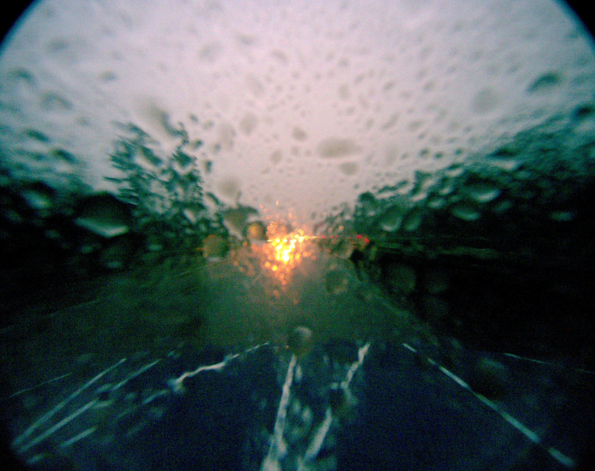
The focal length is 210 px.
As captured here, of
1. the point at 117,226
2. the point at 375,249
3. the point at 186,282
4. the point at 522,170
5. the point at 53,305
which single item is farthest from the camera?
the point at 522,170

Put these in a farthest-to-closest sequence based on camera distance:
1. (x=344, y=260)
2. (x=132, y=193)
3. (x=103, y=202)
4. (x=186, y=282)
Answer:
1. (x=132, y=193)
2. (x=103, y=202)
3. (x=344, y=260)
4. (x=186, y=282)

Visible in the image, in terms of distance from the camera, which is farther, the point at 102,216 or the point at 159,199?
the point at 159,199

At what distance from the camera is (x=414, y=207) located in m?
65.3

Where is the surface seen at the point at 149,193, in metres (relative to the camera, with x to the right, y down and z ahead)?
(-33.18, -9.82, 46.57)

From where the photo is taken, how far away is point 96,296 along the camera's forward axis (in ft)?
22.2

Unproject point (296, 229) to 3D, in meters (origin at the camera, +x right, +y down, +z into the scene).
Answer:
(-0.03, -0.15, 3.75)

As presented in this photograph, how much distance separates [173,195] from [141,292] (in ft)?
187

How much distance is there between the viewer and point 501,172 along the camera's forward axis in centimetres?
3592

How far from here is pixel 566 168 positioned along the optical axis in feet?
95.5

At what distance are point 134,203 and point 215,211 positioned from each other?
17.6m

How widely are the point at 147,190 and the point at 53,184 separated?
52.5 ft

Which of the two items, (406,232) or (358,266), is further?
(406,232)

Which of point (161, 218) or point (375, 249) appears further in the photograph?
point (161, 218)

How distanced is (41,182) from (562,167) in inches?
3008

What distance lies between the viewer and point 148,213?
1989 inches

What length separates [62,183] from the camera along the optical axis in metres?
31.2

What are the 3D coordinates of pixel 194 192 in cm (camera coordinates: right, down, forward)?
(-2498, -1080, 5012)

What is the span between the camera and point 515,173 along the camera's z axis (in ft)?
125

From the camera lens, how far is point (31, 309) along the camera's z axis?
5565 mm

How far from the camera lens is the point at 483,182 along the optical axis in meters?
41.2

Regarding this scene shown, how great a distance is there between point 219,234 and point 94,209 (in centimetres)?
3475

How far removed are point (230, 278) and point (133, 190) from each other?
169ft
